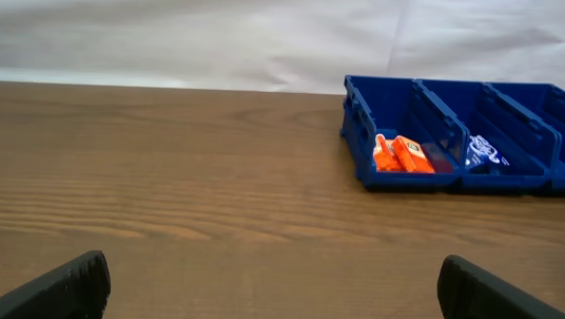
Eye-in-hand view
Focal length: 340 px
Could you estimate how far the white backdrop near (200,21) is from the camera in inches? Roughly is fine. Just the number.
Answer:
20
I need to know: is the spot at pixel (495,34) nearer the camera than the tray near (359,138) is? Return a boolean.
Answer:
false
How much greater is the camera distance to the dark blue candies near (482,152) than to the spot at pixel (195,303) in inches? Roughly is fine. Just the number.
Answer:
6
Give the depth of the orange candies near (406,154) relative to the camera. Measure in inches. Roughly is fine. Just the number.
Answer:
15
